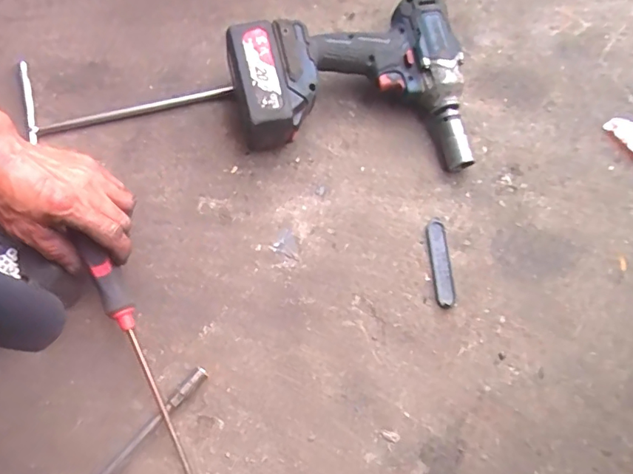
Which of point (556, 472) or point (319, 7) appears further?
point (319, 7)

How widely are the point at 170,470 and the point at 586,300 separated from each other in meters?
0.435

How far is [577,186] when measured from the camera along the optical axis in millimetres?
550

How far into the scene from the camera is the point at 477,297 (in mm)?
511

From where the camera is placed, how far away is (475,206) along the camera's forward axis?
1.786ft

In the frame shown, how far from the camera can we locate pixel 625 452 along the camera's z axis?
0.470 meters

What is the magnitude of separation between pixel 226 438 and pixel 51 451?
15.4cm

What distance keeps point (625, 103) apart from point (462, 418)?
0.415 m

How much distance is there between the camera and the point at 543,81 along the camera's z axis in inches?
23.84

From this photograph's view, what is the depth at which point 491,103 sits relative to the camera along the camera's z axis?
58.9 centimetres

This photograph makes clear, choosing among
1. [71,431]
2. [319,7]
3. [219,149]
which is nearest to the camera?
[71,431]

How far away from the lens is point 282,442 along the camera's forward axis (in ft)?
1.515

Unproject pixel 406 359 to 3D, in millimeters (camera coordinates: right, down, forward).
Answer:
(88, 119, 488)

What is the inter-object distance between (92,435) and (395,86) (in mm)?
460

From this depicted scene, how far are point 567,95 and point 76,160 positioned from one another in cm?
54.7

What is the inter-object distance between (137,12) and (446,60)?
1.230 ft

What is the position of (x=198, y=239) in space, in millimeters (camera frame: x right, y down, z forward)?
(-122, 3, 521)

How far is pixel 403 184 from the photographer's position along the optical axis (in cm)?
55.2

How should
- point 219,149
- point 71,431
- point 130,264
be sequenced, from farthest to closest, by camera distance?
point 219,149, point 130,264, point 71,431

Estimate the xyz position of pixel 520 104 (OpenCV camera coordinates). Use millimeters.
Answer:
(243, -158, 588)

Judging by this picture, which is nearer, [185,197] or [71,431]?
[71,431]

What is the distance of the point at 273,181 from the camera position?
1.794 feet
